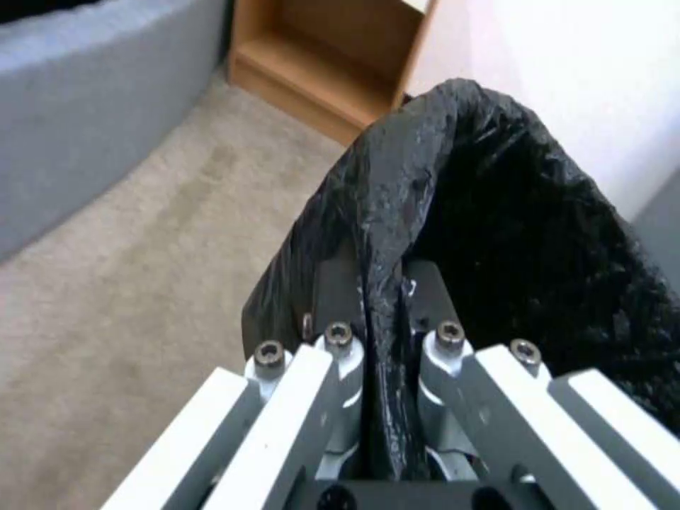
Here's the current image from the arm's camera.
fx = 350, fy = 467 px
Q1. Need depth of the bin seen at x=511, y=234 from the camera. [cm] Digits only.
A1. 23.9

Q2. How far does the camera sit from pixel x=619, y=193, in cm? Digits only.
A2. 106.9

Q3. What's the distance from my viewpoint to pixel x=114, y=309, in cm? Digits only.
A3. 42.8

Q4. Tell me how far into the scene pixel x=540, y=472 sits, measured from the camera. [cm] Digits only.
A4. 5.9

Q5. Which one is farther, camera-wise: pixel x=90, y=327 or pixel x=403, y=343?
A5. pixel x=90, y=327

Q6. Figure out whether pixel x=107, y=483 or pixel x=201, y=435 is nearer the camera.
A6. pixel x=201, y=435

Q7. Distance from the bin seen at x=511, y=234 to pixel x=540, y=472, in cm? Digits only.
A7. 20.1

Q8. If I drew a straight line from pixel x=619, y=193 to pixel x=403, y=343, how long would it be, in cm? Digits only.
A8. 129.0

